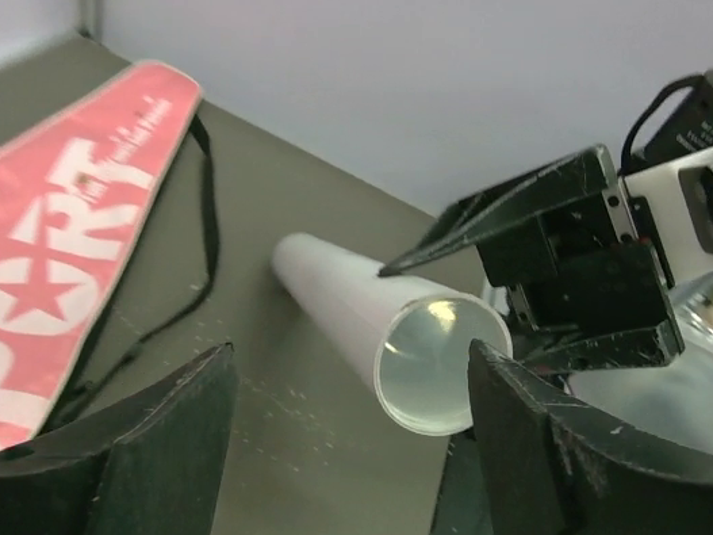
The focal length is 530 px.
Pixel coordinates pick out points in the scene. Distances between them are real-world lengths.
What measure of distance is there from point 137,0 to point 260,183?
0.37 metres

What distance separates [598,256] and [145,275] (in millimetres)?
442

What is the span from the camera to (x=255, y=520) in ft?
1.39

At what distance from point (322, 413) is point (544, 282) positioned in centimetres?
29.0

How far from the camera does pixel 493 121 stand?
748 millimetres

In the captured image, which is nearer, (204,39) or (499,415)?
(499,415)

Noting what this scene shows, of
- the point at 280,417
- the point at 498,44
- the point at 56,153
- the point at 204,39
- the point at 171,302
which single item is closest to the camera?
the point at 280,417

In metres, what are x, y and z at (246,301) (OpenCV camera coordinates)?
(-0.120, 0.037, 0.574)

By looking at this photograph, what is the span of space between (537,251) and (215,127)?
593 mm

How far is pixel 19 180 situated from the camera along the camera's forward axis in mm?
559

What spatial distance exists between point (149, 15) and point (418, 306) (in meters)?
0.79

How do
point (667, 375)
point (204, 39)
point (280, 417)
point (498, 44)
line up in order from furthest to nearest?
point (204, 39) → point (667, 375) → point (498, 44) → point (280, 417)

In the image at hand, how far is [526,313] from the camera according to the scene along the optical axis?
1.001 ft

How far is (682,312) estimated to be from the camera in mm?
855

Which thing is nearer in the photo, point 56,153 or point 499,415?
point 499,415

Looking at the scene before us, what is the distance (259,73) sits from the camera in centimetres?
81.6

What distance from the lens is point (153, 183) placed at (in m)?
0.62

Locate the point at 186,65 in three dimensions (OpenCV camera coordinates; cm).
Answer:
(-27.3, -32.2, 84.8)

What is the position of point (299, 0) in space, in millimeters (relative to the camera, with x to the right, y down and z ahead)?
(-78, -364, 731)

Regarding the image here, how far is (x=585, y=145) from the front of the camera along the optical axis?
0.73 meters

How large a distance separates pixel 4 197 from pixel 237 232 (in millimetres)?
244

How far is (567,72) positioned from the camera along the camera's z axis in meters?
0.68

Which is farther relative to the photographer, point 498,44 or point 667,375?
point 667,375
